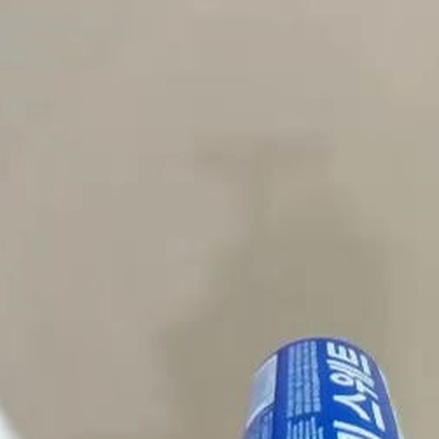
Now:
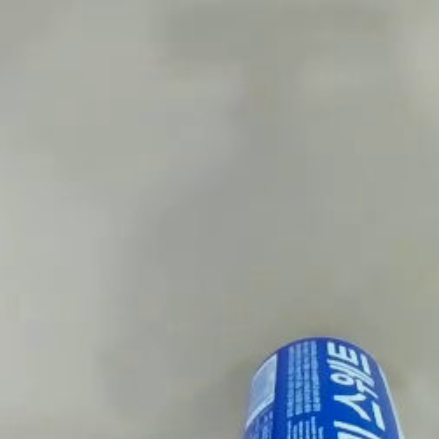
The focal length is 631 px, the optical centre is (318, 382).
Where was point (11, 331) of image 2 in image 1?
[251, 129]
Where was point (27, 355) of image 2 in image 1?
[255, 145]
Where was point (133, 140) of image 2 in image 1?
[347, 54]
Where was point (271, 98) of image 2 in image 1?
[418, 55]
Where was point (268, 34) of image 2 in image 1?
[422, 25]
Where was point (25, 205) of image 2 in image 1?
[281, 67]
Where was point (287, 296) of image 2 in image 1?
[406, 152]
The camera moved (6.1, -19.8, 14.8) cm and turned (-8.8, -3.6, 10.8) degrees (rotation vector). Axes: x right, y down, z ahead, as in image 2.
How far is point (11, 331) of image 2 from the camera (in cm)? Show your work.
Same point in image 1: (251, 129)
Lens distortion: too large to triangulate
Depth by eye ≈ 22.2 cm
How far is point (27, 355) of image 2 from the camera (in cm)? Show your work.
Same point in image 1: (255, 145)
Lens distortion: too large to triangulate
Depth by eye ≈ 22.6 cm
